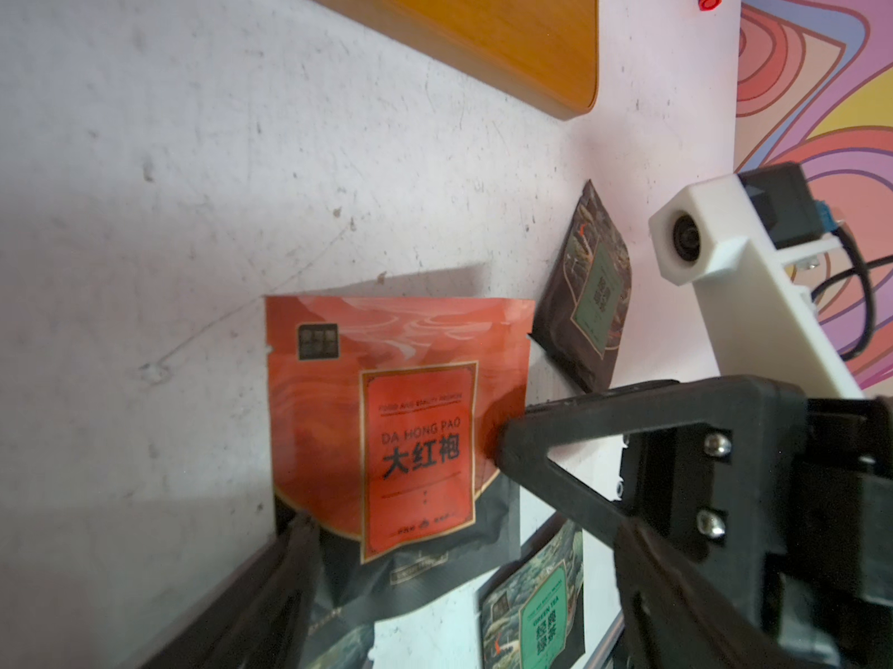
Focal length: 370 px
Your fingertips get to the green label located at column 544, row 614 if you move the hand 3.7 cm right, 10.5 cm down and 3.8 cm forward.
